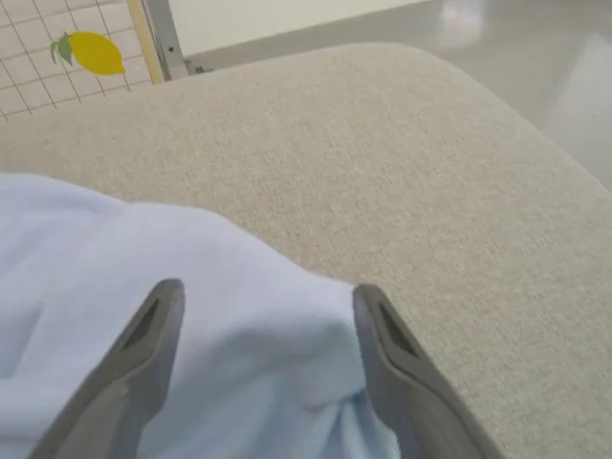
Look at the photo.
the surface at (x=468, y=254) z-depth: 9.6 inches
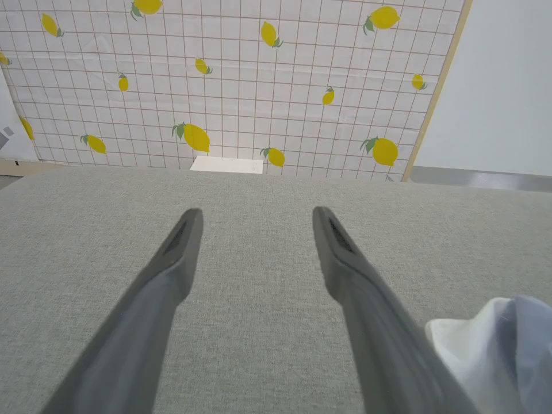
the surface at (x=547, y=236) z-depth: 12.7 inches
